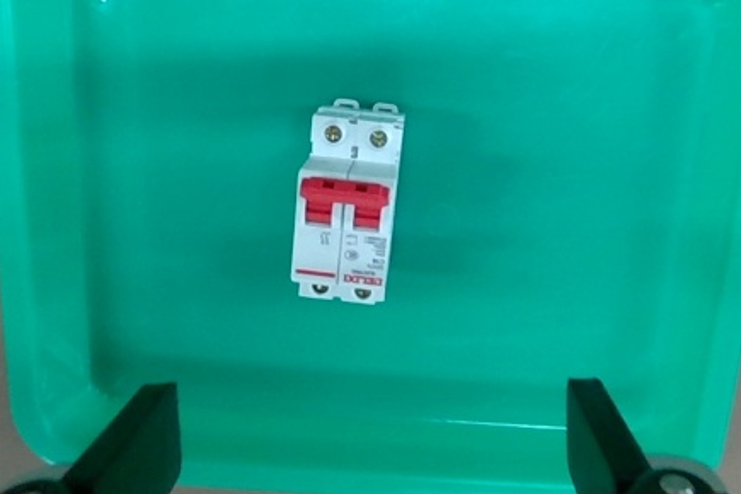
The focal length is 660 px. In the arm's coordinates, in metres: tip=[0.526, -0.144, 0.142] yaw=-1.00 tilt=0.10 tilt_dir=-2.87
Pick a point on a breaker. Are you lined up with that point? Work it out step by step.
Breaker: pixel (348, 206)
Going straight down, the gripper lands at: (391, 264)
Error right in the picture ≈ -0.015 m
Error up in the picture ≈ 0.024 m
Picture right, in the arm's axes = (cos(yaw), sin(yaw)) = (cos(-1.00), sin(-1.00)) = (0.540, -0.841)
Picture up, in the arm's axes = (-sin(yaw), cos(yaw)) = (0.841, 0.540)
Move = error right × picture right + error up × picture up = -0.015 × (0.540, -0.841) + 0.024 × (0.841, 0.540) = (0.012, 0.026) m
Goal = tip + move = (0.526, -0.144) + (0.012, 0.026) = (0.538, -0.118) m
Length of the move = √(0.012² + 0.026²) = 0.029 m
Lined up (within 0.02 m)? 0.029 ≥ 0.02, so no
